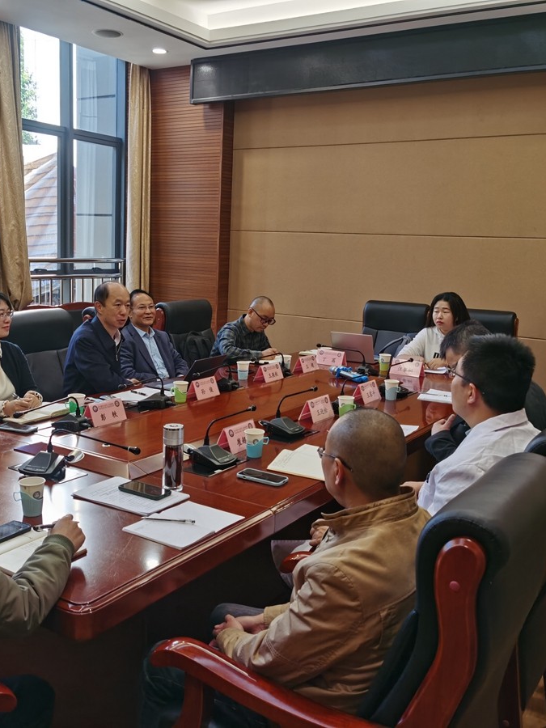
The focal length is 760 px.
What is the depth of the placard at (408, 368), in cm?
479.8
